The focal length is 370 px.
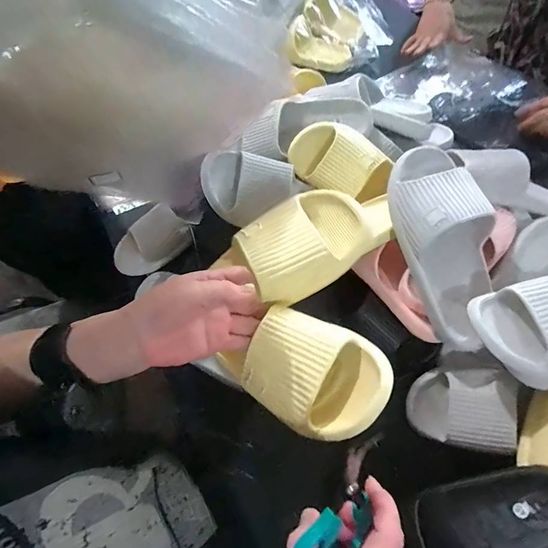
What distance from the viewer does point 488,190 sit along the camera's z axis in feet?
1.823

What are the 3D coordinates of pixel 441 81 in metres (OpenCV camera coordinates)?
(0.413, -0.474, 0.908)

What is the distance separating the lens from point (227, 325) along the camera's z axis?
34.3 centimetres

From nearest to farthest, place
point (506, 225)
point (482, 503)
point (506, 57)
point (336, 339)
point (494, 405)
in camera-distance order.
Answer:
point (336, 339) → point (482, 503) → point (494, 405) → point (506, 225) → point (506, 57)

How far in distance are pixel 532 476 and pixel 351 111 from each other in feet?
1.836

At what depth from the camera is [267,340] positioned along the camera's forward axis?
340 millimetres

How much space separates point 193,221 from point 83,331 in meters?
0.356

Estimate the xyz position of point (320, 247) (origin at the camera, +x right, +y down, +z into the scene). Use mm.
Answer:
(45, -26, 353)

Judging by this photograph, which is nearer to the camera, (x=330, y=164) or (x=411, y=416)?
(x=411, y=416)

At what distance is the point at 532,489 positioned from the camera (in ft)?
1.310

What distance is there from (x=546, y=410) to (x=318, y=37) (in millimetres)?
954

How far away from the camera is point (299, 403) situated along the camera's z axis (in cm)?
32.5

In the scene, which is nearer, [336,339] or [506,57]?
[336,339]

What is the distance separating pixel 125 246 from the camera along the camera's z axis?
2.146 feet

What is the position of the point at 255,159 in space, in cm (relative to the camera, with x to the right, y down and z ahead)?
(-2.7, -16.7, 53.6)

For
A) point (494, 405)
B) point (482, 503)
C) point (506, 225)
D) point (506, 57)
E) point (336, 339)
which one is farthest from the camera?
point (506, 57)

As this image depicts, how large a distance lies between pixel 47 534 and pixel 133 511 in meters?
0.058

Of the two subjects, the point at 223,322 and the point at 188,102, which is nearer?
the point at 223,322

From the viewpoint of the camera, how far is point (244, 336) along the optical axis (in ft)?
1.144

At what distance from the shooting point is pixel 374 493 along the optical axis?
0.895ft

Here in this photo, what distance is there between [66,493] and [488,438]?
1.537 ft

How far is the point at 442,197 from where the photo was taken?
45.9 cm

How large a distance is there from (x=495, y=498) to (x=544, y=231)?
36.9 cm
